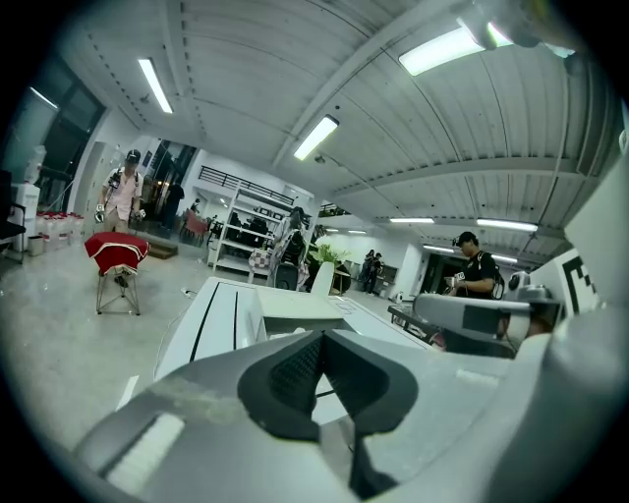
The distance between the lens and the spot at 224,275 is 8.3 ft.
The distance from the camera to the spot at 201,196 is 10.8 ft.
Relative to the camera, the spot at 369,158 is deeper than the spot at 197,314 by 6.2 ft.
